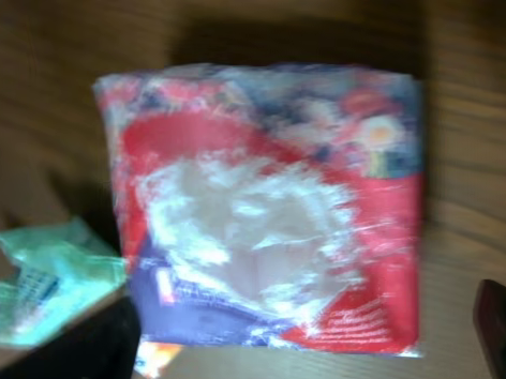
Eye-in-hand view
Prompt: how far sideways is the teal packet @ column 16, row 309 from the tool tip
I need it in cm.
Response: About 17.0 cm to the left.

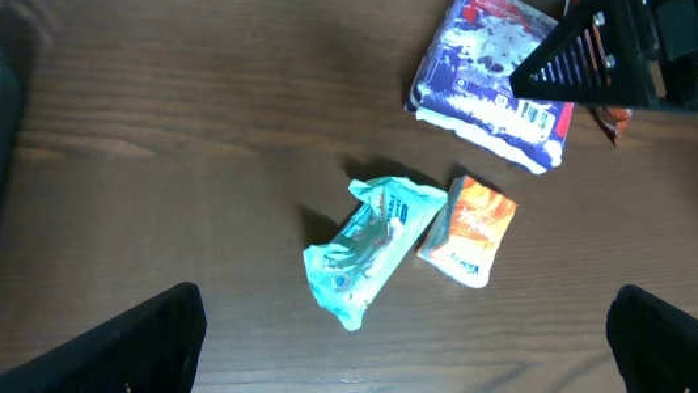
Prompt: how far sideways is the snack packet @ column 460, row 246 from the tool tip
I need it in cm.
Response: About 4.2 cm to the right.

